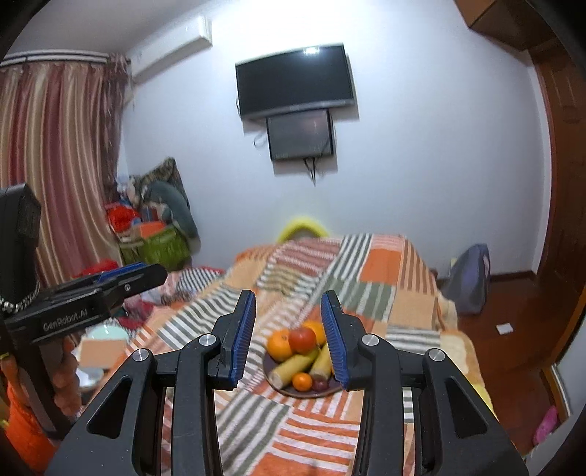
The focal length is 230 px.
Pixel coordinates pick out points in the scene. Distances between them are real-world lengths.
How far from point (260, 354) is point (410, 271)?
0.492 meters

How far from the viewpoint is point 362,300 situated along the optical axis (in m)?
0.539

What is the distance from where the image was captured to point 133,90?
4.690 feet

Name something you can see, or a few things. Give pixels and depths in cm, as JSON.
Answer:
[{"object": "backpack", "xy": [470, 278], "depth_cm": 104.9}]

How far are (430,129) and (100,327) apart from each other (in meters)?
2.005

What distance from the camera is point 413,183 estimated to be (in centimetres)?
122.4

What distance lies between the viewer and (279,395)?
0.330m

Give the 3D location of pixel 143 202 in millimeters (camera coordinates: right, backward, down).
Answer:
(-1141, -1534, -322)

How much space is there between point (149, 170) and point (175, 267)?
0.905m

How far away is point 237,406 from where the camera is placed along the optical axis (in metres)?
0.303

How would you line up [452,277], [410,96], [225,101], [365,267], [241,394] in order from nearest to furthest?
[241,394] → [365,267] → [410,96] → [452,277] → [225,101]

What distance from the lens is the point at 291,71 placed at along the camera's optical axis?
1.096 m

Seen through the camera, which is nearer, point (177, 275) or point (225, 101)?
point (177, 275)

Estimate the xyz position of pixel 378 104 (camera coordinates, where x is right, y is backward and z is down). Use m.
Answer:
(0.560, -1.109, -0.843)

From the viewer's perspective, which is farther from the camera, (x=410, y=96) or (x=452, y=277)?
(x=452, y=277)

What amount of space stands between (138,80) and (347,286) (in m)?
2.364

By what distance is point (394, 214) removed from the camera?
132.8 cm

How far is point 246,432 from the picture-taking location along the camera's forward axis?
251 mm
